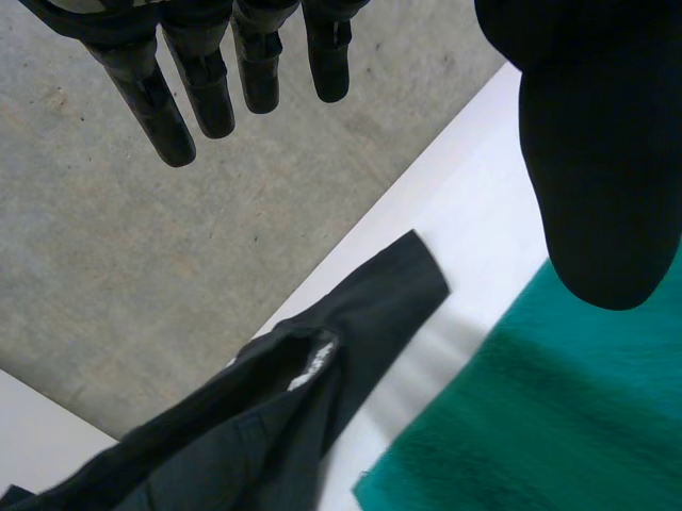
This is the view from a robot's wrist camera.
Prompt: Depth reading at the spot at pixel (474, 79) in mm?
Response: 694 mm

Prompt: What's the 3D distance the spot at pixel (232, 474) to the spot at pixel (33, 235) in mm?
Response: 492 mm

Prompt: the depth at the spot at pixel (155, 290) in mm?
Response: 605 mm

